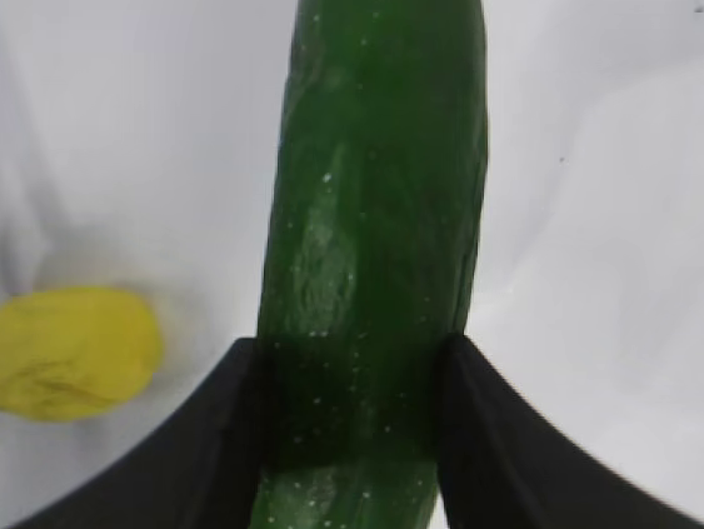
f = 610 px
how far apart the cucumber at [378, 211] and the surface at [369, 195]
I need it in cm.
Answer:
It comes to 0.3 centimetres.
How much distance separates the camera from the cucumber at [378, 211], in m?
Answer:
The cucumber at [378, 211] sits about 0.104 metres away.
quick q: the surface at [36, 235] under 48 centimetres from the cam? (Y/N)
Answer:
Y.
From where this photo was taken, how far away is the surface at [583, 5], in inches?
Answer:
About 8.5 inches.
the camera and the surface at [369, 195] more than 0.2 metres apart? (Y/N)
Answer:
N.
